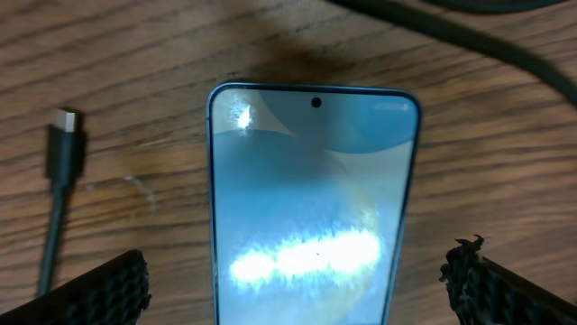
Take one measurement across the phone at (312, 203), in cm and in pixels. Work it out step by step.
Real size ≈ 7.6 cm
Edges: (210, 203), (406, 203)
Size in pixels = 406 - 210 = 196 px
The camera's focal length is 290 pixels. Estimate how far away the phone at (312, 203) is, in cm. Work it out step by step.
Depth = focal length · real size / size in pixels = 290 · 7.6 / 196 = 11.2 cm
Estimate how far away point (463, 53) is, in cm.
10.5
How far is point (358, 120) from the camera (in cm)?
10.3
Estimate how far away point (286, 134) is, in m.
0.104
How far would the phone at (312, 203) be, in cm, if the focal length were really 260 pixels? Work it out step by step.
Depth = focal length · real size / size in pixels = 260 · 7.6 / 196 = 10.1 cm
